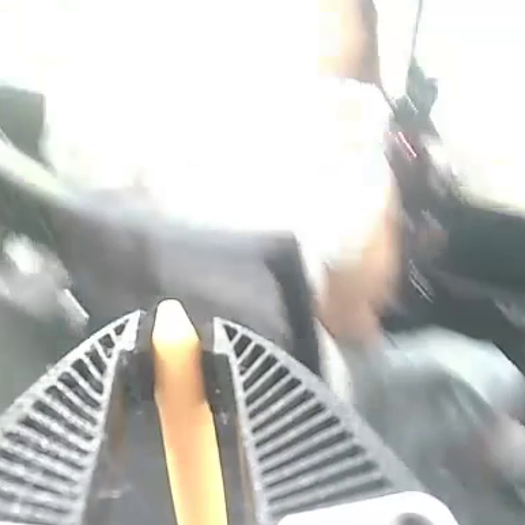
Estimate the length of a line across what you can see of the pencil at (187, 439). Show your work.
Actual size ≈ 1.2 cm
Edges: (163, 444), (216, 435)
Apparent size = sqrt((216 - 163)^2 + (444 - 435)^2) = 54 px
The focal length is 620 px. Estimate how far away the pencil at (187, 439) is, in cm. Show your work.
Depth = focal length * actual size / apparent size = 620 * 1.2 / 54 = 13.8 cm
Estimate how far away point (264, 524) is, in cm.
8.0
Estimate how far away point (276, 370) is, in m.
0.108
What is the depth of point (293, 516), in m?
0.081
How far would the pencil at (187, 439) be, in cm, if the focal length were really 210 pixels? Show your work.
Depth = focal length * actual size / apparent size = 210 * 1.2 / 54 = 4.7 cm
